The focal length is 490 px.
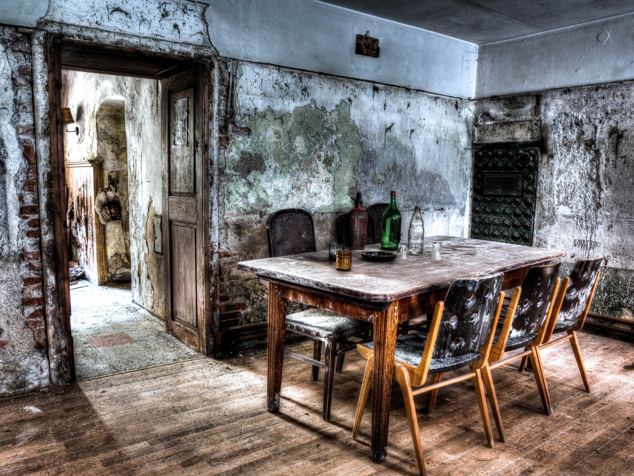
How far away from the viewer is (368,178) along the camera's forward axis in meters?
4.66

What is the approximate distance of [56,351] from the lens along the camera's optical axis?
3138 mm

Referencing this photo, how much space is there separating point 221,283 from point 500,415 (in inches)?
84.6

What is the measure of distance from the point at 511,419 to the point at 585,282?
3.07 ft

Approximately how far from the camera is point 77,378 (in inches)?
130

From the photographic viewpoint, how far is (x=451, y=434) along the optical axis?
8.62 ft

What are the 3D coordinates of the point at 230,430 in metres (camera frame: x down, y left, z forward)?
(1.02, 0.46, 2.64)

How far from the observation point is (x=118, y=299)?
5479 mm

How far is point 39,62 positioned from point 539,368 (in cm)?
343

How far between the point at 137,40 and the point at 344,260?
6.68 feet

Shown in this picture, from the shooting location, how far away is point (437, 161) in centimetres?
524

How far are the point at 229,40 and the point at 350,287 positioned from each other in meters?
2.33

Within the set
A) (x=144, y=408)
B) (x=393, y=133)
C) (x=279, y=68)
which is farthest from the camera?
(x=393, y=133)

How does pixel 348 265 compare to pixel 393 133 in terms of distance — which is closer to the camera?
pixel 348 265

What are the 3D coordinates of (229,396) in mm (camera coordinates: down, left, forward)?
(977, 535, 3051)

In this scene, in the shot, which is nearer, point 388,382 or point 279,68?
point 388,382

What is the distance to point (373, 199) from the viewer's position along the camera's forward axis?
4699 mm

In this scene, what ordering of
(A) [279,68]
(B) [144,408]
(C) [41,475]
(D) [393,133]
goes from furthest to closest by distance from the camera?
(D) [393,133], (A) [279,68], (B) [144,408], (C) [41,475]

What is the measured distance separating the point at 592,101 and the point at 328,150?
248 centimetres

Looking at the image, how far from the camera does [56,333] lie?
3.12m

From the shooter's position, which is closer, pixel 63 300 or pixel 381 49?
pixel 63 300

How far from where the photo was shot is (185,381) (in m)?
3.29

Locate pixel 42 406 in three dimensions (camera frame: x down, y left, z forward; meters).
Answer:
(0.98, 1.59, 2.89)
